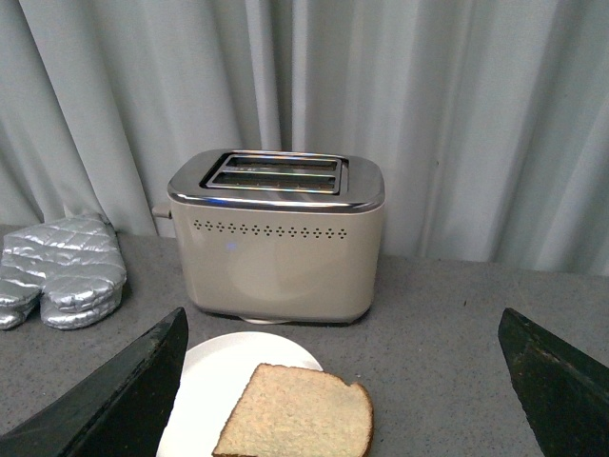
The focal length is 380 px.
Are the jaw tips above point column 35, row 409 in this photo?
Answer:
yes
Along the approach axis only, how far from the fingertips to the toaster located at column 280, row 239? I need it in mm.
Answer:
282 mm
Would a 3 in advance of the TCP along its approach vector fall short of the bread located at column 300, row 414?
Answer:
yes
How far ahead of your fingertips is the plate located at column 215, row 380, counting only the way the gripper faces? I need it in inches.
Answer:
8.1 in
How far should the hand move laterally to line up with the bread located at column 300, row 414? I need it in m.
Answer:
left: 0.013 m
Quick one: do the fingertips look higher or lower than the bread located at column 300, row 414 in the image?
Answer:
higher
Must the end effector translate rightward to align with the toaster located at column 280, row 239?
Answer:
no
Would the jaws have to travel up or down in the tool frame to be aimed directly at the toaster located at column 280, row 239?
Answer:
down
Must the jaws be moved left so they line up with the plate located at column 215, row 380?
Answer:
yes
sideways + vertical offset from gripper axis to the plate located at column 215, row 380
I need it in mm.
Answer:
left: 108 mm, down: 282 mm
